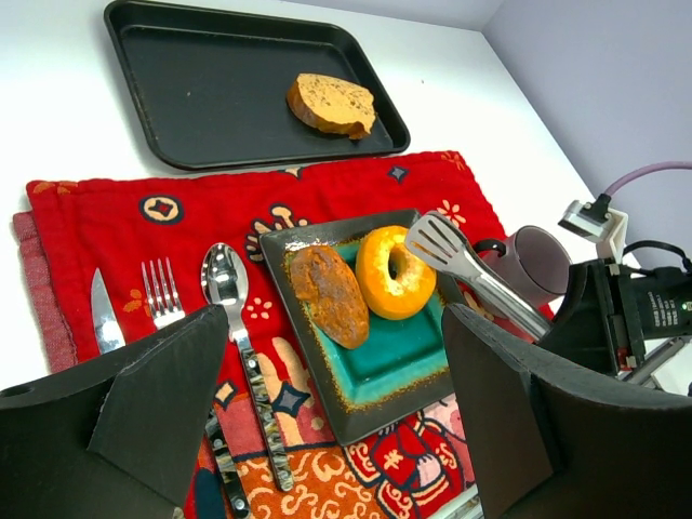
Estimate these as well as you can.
Point to the teal square plate, then give the depth in cm. Answer "NOT_FOUND" if you can't see it.
(406,362), 42 cm
Range to the black tray at pixel (196,97) in cm? Roughly is fine. Answer "NOT_FOUND" if you can't see it.
48 cm.
Locate a red placemat and estimate the distance from the camera (cm). Answer "NOT_FOUND" if you can't see it.
(98,231), 35 cm
What depth would a depth sensor at the camera report for the surface at (441,207) in cm? Roughly is fine.
56 cm.
Guess how far the surface at (195,150) is from the lens. Use cm. Roughly is fine.
44 cm.
